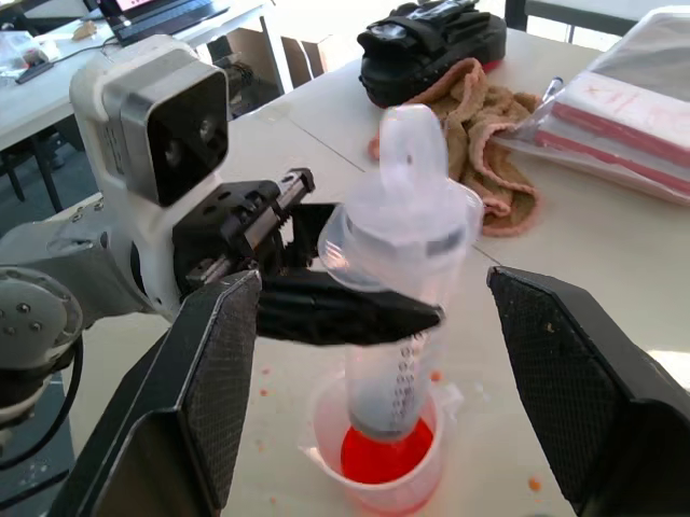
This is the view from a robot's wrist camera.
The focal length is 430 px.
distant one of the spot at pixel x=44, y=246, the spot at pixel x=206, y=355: The spot at pixel x=44, y=246
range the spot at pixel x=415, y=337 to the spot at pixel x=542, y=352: 7 cm
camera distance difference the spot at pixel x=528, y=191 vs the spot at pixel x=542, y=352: 35 cm
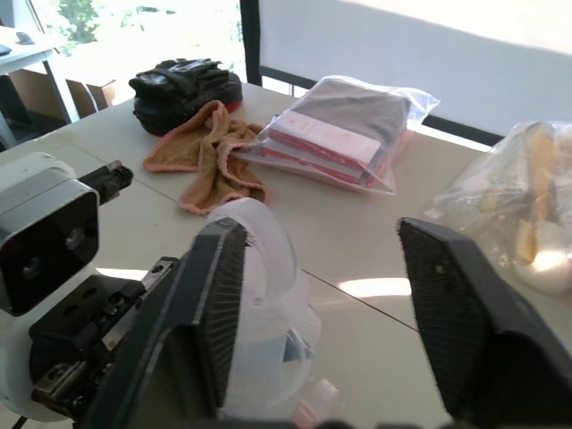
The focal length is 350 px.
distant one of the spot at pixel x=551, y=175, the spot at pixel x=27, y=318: The spot at pixel x=551, y=175
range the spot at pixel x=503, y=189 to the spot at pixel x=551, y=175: 6 cm
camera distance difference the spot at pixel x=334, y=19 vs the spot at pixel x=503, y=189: 49 cm
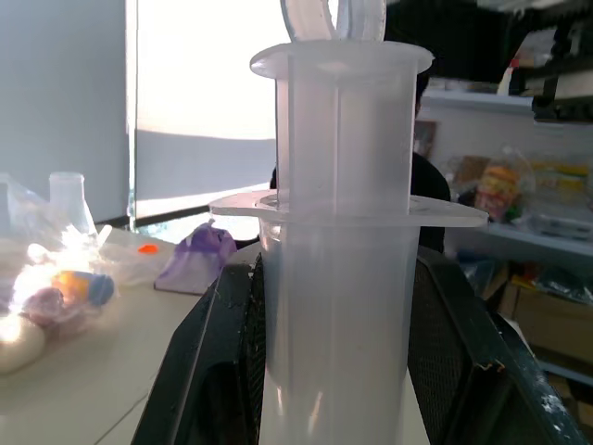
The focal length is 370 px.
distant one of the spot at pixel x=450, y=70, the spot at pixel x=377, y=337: The spot at pixel x=450, y=70
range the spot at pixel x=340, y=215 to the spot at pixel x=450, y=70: 11 cm
